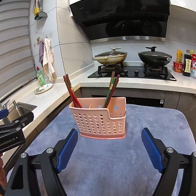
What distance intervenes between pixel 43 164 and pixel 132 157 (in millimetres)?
299

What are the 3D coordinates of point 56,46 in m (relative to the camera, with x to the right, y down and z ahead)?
(-0.378, -0.455, 0.754)

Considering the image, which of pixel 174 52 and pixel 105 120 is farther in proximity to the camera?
pixel 174 52

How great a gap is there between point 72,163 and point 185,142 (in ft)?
1.420

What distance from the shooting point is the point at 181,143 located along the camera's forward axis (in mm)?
253

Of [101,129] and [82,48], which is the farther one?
[82,48]

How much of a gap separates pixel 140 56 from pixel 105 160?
838 millimetres

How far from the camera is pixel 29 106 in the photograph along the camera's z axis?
2.008 feet

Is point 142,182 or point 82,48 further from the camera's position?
point 82,48

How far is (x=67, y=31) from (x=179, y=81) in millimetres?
1082

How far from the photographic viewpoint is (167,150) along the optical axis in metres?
0.063

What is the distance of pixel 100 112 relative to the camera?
0.993ft

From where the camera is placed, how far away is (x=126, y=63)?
1.144 metres

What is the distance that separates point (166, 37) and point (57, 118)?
1.313m

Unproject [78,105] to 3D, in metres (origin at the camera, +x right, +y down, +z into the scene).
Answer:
(-0.074, 0.026, 0.367)

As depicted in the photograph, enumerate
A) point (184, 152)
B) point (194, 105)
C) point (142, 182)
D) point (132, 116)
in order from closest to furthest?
1. point (142, 182)
2. point (184, 152)
3. point (132, 116)
4. point (194, 105)

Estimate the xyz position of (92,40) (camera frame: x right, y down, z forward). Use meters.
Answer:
(-0.092, -0.724, 1.113)

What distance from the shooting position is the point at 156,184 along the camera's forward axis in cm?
16.5

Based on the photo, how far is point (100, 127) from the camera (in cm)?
33.7

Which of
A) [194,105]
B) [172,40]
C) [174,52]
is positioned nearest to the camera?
[194,105]

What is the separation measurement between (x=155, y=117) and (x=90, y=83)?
1.803 ft

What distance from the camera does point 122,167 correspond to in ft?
0.820

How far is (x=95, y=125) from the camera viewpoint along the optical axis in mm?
337
